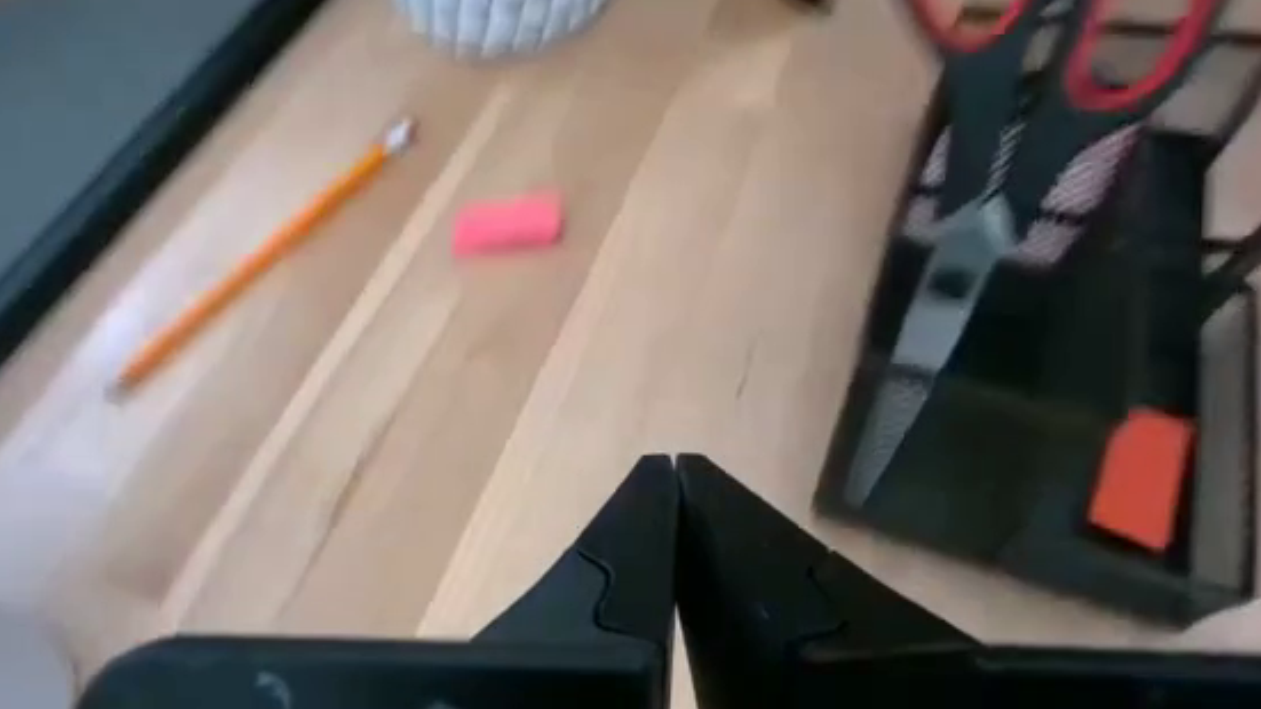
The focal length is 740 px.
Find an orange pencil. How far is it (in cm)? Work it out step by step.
Position in the image: (159, 351)
Edge pixels: (115, 387), (412, 126)
Span in pixels = √((412 - 115)² + (387 - 126)²) = 395 px
Real span ≈ 18.2 cm
Depth = focal length × real span / span in pixels = 740 × 18.2 / 395 = 34.1 cm
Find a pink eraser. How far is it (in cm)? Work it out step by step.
Position in the image: (500, 225)
Edge pixels: (453, 231), (562, 217)
Span in pixels = √((562 - 453)² + (231 - 217)²) = 110 px
Real span ≈ 5.0 cm
Depth = focal length × real span / span in pixels = 740 × 5.0 / 110 = 33.6 cm
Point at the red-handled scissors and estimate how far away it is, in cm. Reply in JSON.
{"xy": [1079, 110], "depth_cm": 18.2}
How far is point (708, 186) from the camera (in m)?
0.331
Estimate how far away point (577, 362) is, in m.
0.290
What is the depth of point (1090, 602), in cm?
21.8
